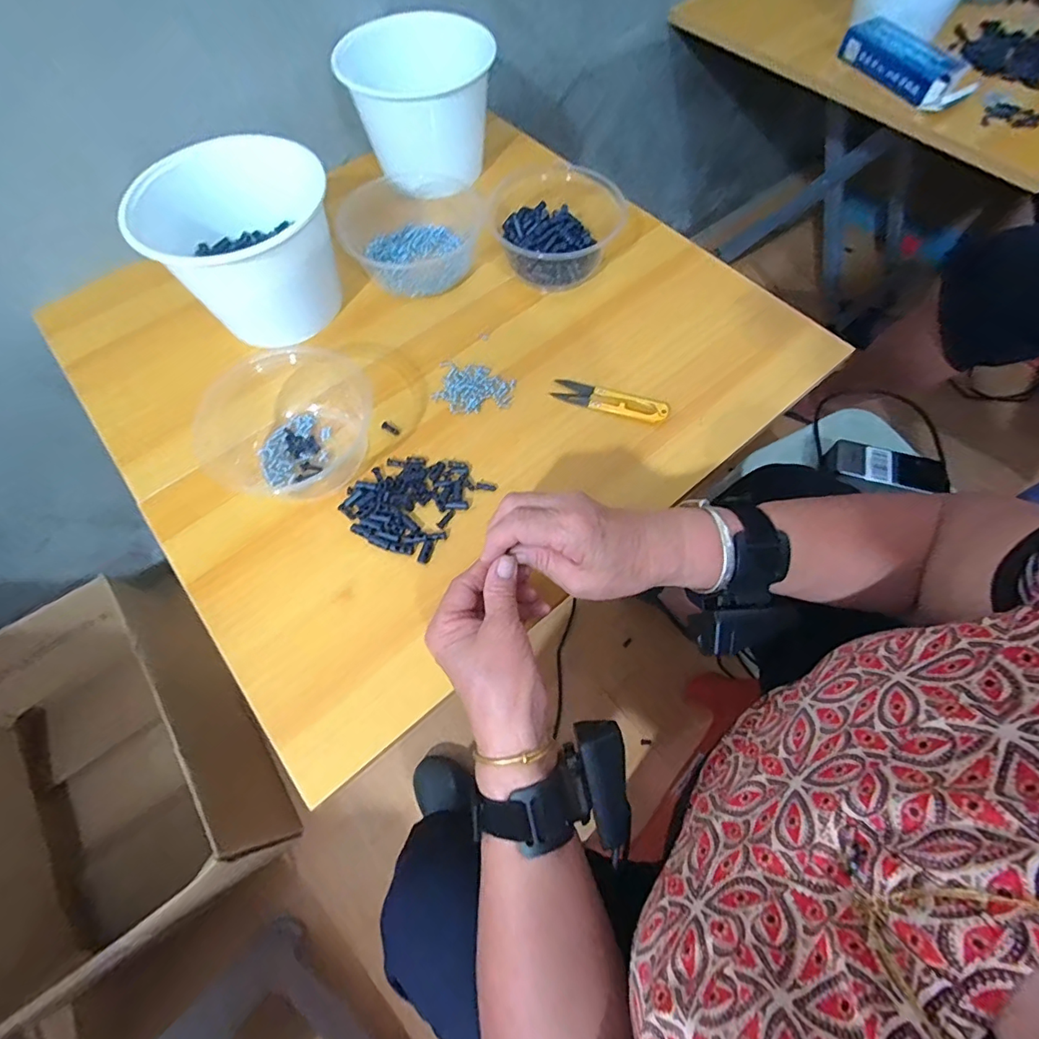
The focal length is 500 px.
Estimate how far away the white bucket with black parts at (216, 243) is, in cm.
45.1
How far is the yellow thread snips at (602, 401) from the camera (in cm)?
44.4
